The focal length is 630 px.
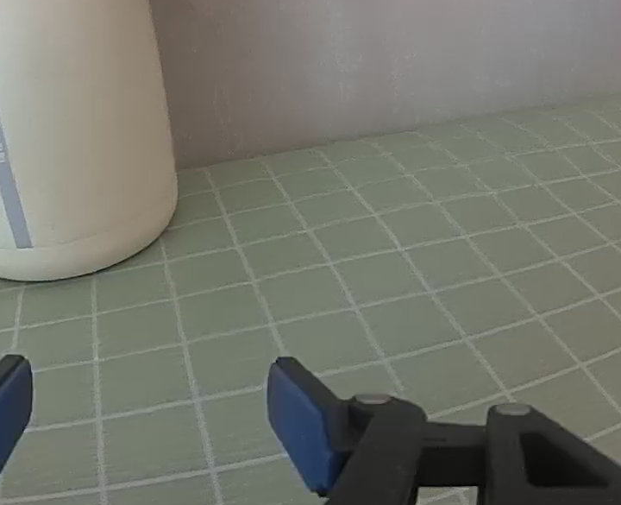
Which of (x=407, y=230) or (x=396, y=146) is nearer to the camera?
(x=407, y=230)

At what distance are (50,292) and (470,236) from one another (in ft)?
0.701

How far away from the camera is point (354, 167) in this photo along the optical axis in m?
0.397

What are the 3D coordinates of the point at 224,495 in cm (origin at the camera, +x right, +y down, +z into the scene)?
(-2.5, 7.8, 19.6)

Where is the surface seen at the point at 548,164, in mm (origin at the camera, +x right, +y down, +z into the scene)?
(156, -53, 394)

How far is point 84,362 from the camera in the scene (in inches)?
9.89

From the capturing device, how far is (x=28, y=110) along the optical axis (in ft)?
0.838

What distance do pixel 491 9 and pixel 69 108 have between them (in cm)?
32.4

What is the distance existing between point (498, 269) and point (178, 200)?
7.32 inches

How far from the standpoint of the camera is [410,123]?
0.467m

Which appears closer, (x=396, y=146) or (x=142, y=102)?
(x=142, y=102)

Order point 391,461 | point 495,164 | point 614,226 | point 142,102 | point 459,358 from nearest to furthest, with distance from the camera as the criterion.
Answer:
point 391,461, point 459,358, point 142,102, point 614,226, point 495,164

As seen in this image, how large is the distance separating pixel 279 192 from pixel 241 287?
0.097 meters

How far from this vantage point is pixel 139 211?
311 mm

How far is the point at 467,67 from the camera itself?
46.0 centimetres

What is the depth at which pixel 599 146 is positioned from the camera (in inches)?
16.41

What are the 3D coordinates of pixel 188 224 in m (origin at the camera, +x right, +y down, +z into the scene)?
(-0.067, -0.016, 0.348)

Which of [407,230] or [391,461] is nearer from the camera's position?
[391,461]

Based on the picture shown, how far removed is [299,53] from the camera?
1.374 feet

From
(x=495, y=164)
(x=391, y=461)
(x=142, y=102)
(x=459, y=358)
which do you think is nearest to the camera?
(x=391, y=461)

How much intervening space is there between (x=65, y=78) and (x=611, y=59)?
448 millimetres

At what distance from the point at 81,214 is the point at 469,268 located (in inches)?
7.32

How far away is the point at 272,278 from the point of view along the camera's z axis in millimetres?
302
